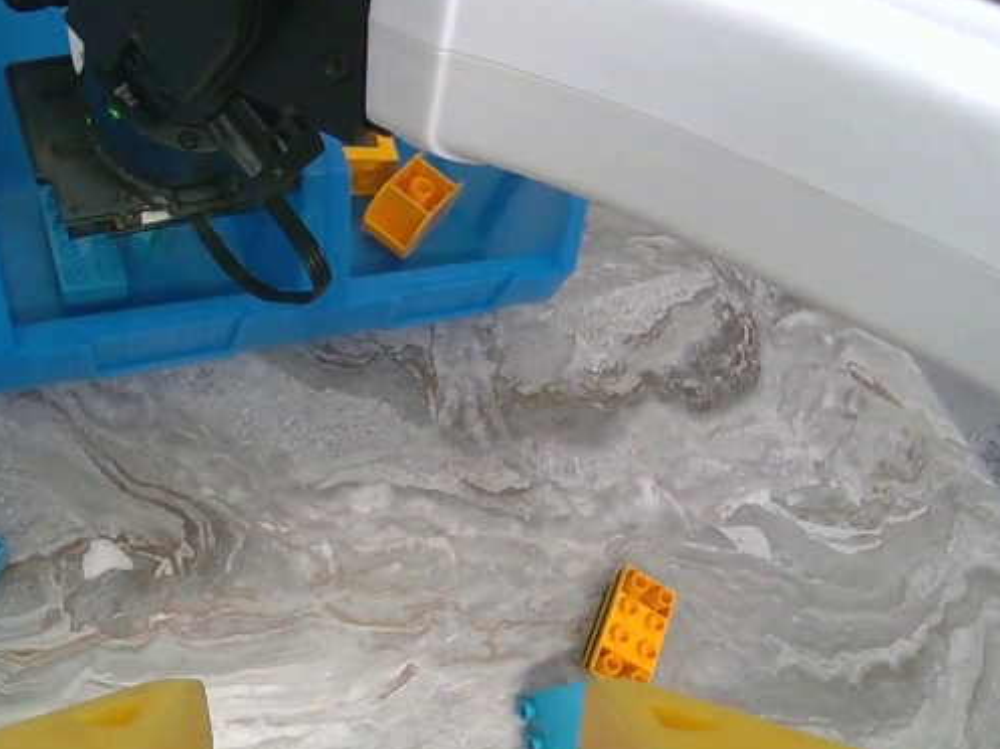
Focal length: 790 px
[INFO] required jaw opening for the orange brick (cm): 3.5
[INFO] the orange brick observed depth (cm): 44.5
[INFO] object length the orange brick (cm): 5.4
